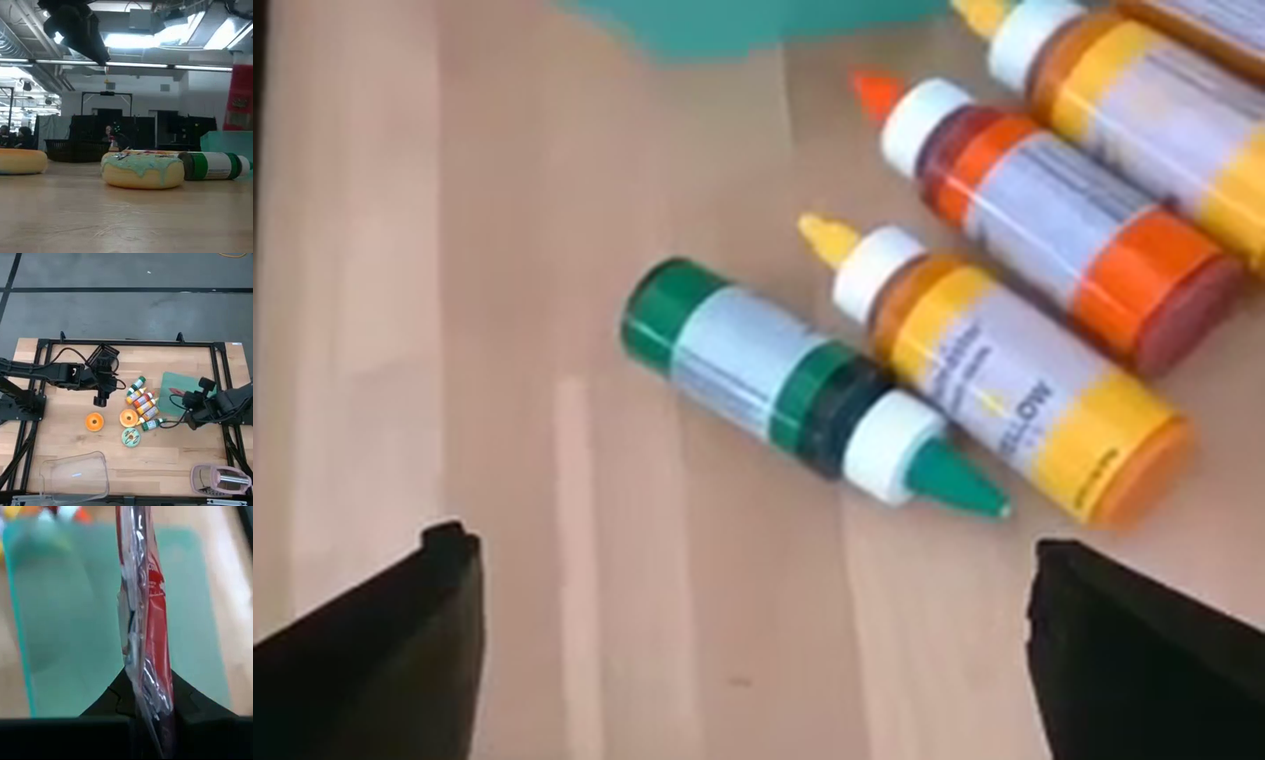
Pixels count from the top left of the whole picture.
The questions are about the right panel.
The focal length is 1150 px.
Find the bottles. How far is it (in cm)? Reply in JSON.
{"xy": [1058, 234], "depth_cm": 28.2}
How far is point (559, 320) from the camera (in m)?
0.398
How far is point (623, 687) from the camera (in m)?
0.346
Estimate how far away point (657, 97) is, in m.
0.403
